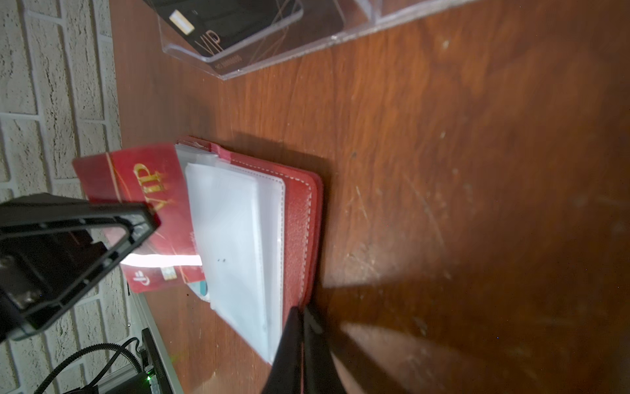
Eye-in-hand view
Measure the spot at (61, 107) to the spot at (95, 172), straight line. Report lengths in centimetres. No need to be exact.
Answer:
48 centimetres
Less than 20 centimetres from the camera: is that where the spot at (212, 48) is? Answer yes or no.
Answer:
yes
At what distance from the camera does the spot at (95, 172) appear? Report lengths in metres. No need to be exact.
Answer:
0.12 metres
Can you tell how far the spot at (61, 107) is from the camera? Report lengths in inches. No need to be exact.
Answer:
17 inches
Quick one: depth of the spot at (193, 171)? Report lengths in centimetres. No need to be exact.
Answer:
13 centimetres
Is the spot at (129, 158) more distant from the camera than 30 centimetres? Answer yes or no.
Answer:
no
